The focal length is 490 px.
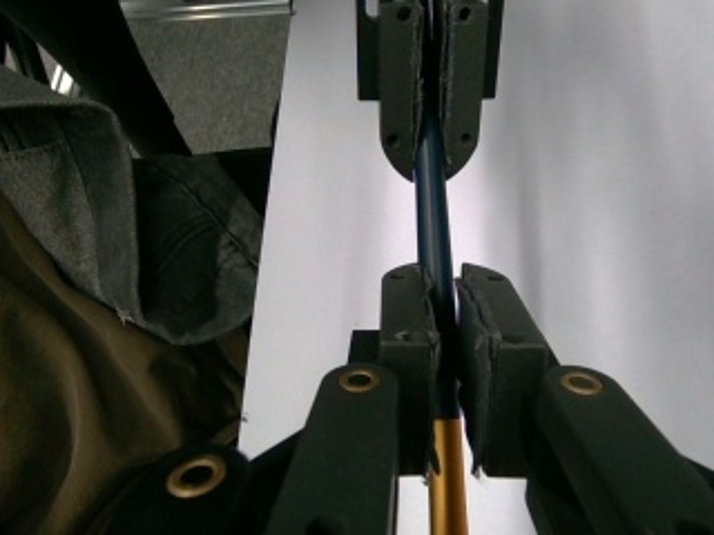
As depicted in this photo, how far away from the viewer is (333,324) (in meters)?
0.20

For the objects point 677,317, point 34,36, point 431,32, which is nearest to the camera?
point 431,32

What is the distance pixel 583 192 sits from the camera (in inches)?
7.47

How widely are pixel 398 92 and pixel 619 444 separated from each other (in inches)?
3.29

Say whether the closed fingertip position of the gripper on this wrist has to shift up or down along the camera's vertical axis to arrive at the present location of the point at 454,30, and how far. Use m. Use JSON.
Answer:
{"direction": "up", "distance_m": 0.060}

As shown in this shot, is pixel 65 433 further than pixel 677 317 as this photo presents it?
Yes

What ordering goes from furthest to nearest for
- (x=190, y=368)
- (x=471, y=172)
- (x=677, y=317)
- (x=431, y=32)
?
(x=190, y=368)
(x=471, y=172)
(x=677, y=317)
(x=431, y=32)

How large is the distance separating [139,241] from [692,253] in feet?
0.94

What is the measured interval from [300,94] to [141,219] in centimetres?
14.0

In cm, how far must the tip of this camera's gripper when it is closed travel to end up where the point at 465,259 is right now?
8.5

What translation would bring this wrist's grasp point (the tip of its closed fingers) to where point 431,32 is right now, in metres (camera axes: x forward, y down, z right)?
(0.006, -0.067, 0.001)

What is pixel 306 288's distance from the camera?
0.20 metres

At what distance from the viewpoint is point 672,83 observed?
196 millimetres

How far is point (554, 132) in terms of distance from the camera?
20.0 centimetres

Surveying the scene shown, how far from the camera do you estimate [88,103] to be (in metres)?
0.26

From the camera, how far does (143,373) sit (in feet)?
0.92

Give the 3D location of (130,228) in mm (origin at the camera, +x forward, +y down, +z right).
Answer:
(271, -21, -122)

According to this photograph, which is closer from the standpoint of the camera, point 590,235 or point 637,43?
point 590,235

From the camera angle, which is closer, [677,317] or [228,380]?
[677,317]

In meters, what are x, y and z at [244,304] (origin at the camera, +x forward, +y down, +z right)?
(0.283, 0.021, -0.064)

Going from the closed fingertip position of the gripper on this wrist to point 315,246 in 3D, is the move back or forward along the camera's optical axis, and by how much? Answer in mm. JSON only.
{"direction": "forward", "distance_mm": 95}

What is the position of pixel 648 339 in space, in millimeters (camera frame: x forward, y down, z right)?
(168, 26, 106)

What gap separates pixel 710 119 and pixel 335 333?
0.18 m

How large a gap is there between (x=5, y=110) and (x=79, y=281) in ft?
0.31

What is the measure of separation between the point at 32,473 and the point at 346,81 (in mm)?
248

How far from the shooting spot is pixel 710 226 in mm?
175

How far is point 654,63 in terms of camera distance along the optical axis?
0.658ft
